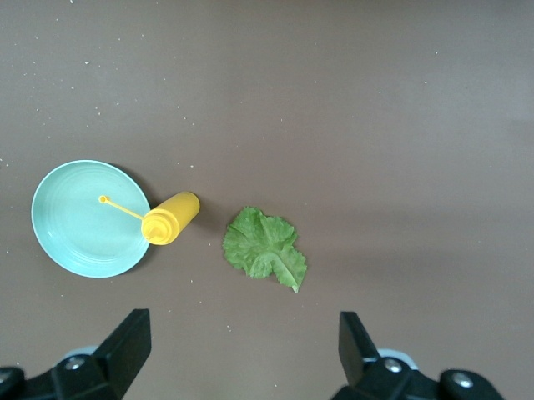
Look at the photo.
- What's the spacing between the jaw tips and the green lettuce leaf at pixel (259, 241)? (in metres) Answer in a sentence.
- Measured at the fingertips, my distance to the green lettuce leaf at pixel (259, 241) is 0.381 m.
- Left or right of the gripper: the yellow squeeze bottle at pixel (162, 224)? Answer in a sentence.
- The yellow squeeze bottle at pixel (162, 224) is positioned to the gripper's left.
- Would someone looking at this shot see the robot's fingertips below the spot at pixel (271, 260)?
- Yes.
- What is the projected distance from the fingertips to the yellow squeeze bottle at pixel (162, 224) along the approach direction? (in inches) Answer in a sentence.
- The approach depth from the fingertips to the yellow squeeze bottle at pixel (162, 224) is about 9.2 in.
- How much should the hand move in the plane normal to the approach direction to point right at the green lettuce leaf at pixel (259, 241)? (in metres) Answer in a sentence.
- To line the gripper up with the green lettuce leaf at pixel (259, 241) in its own frame, it should move 0.003 m left and 0.051 m down.
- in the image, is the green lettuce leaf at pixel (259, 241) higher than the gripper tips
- Yes.
